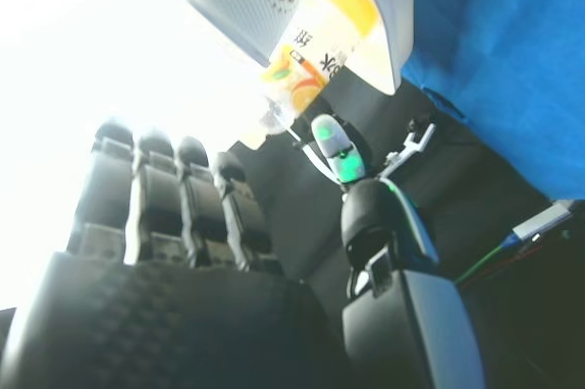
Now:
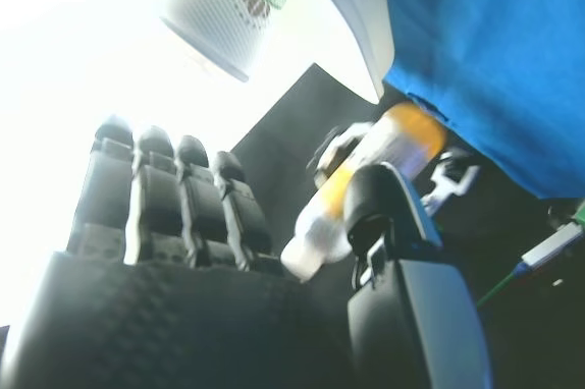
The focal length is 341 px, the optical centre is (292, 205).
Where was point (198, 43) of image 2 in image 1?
[223, 24]
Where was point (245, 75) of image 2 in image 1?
[267, 61]
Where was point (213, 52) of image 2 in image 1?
[238, 34]
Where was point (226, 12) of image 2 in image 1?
out of view
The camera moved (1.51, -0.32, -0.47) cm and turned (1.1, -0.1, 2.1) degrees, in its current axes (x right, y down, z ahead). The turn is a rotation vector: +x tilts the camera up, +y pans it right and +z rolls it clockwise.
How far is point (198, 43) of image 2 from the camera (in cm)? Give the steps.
Match in image 1: (223, 24)
Lens distortion: small
Without the rotation = (223, 24) rotated by (-1.1, 0.1, -2.1) degrees = (218, 35)
Parallax in x = 218 − 198 = 20 px
Pixels from centre = 218 − 292 = -74 px
Depth = (focal length × move right − pixels from centre × move ahead) ÷ parallax = (341 × 1.51 − (-74) × (-0.47)) ÷ 20 = (514.91 − 34.78) ÷ 20 = 480.13 ÷ 20 = 24.0 cm
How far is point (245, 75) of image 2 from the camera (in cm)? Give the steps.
Match in image 1: (267, 61)
Lens distortion: small
Without the rotation = (267, 61) rotated by (-1.1, 0.1, -2.1) degrees = (263, 70)
Parallax in x = 263 − 245 = 18 px
Pixels from centre = 263 − 292 = -29 px
Depth = (focal length × move right − pixels from centre × move ahead) ÷ parallax = (341 × 1.51 − (-29) × (-0.47)) ÷ 18 = (514.91 − 13.63) ÷ 18 = 501.28 ÷ 18 = 27.8 cm
